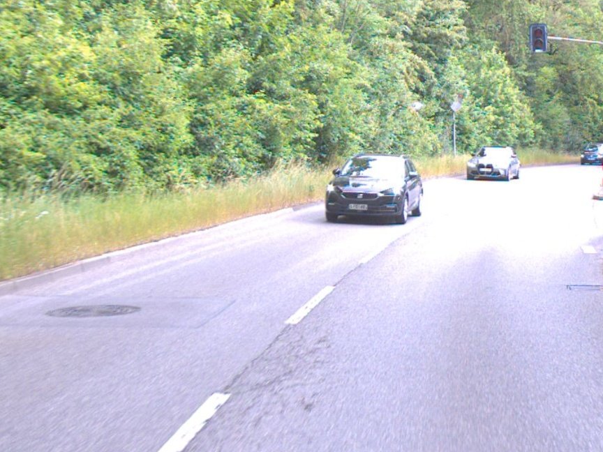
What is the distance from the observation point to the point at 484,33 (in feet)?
256

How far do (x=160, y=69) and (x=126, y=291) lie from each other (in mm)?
8758

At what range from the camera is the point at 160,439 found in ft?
20.8

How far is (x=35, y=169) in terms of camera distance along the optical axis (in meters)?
16.9

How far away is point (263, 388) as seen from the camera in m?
7.76

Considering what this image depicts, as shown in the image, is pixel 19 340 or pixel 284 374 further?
pixel 19 340

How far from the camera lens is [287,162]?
31.7 m

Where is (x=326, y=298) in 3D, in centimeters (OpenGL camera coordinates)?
(27, -75, -1232)

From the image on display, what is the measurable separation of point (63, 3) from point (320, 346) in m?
12.1

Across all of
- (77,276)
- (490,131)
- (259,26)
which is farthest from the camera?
(490,131)

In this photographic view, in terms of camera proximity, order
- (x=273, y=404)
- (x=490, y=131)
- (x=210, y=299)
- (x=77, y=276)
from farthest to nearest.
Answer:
(x=490, y=131) → (x=77, y=276) → (x=210, y=299) → (x=273, y=404)

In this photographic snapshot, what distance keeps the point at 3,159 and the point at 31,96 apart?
67.7 inches

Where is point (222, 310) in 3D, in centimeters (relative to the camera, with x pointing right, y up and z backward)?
(-76, -78, -1131)

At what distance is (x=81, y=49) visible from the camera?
19788mm

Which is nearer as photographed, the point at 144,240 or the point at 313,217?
the point at 144,240

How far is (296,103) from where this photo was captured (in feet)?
97.4

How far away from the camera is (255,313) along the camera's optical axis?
11.2 meters

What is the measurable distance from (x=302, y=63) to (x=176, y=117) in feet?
41.9

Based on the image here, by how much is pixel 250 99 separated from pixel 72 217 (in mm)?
12130

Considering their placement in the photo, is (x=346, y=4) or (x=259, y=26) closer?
(x=259, y=26)

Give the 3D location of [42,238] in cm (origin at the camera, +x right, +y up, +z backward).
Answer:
(-311, -14, -1414)

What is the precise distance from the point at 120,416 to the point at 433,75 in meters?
48.8

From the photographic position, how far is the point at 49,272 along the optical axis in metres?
13.9
